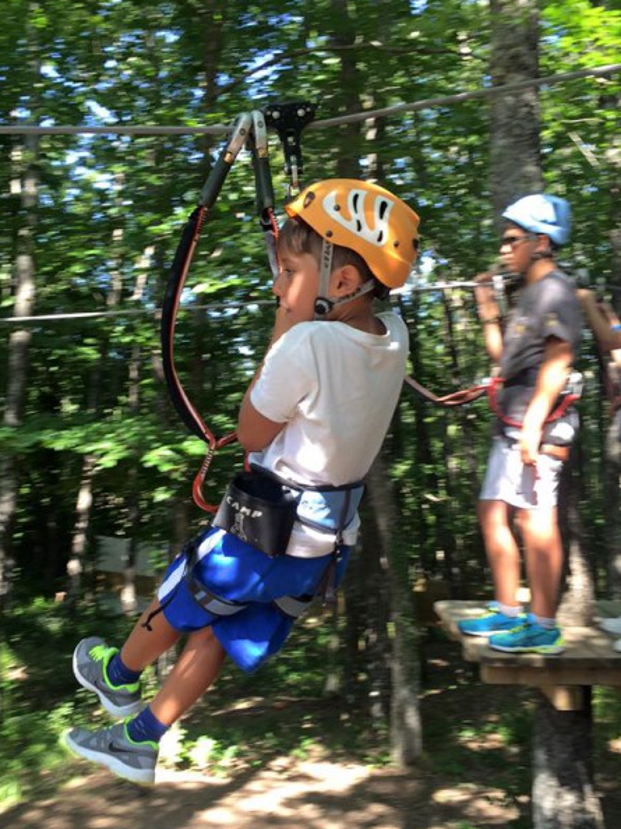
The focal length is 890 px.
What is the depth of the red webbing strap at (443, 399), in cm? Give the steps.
Edges: (405, 382), (489, 388)
Actual span ≈ 30.5 cm
Apparent span = √((489 - 405)² + (388 - 382)²) = 84 px
Distance from the camera = focal length · actual span / apparent span = 890 · 30.5 / 84 = 323.2 cm
